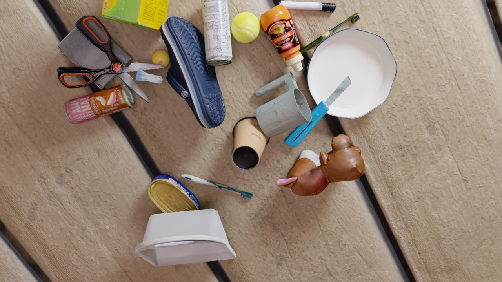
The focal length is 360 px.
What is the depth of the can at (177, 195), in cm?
90.4
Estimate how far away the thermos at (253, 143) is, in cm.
83.0
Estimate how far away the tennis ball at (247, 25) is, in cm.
79.2
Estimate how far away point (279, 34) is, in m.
0.768
